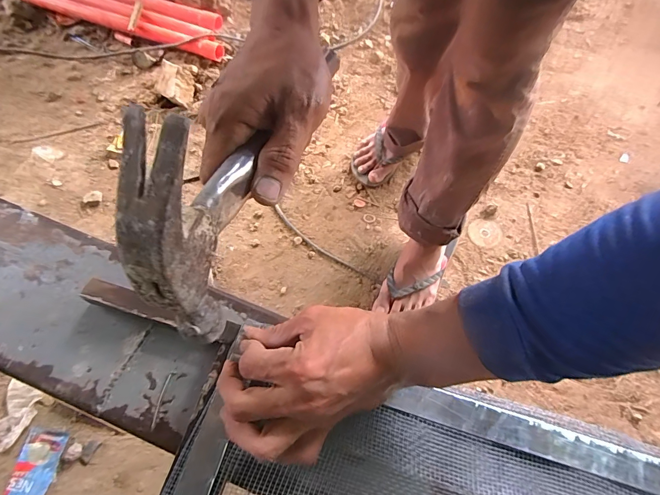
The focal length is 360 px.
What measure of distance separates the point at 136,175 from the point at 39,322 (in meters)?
0.290

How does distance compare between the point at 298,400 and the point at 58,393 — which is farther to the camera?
the point at 58,393

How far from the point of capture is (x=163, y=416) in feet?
1.046

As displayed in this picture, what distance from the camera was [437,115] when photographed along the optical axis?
0.553m

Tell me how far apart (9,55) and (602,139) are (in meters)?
1.674

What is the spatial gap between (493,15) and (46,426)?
3.118ft

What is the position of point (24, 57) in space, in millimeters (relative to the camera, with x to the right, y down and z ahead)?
(-889, -550, 1071)

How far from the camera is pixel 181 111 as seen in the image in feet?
3.331

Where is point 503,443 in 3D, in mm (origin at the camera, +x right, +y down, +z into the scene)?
(145, 166, 302)

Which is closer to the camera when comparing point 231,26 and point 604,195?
point 604,195

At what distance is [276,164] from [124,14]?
1235 mm

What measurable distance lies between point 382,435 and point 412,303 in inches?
17.83

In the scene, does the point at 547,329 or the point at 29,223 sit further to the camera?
the point at 29,223

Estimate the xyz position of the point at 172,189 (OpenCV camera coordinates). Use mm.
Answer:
(-69, -25, 160)

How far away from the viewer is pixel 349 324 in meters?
0.286

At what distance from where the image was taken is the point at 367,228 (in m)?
0.865

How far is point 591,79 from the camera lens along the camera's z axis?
1036mm

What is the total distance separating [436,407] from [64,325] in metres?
0.359

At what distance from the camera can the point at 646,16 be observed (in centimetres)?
116.4

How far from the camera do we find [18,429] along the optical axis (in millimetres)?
649

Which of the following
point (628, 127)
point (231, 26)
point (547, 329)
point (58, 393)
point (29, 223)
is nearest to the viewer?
point (547, 329)

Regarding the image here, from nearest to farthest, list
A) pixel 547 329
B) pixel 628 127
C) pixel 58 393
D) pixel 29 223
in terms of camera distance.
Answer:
1. pixel 547 329
2. pixel 58 393
3. pixel 29 223
4. pixel 628 127

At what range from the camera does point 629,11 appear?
118.4 cm
